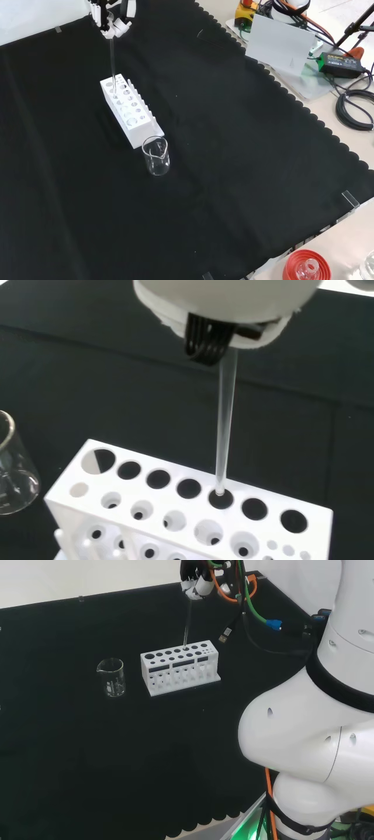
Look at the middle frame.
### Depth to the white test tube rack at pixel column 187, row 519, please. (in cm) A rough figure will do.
Depth: 29cm.

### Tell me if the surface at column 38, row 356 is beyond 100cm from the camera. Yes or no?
No

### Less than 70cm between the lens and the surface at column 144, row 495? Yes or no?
Yes

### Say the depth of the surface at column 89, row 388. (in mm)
Roughly 534mm from the viewpoint.

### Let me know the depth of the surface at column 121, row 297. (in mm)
About 725mm.

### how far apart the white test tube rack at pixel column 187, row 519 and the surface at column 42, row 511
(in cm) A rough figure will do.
The distance is about 19cm.

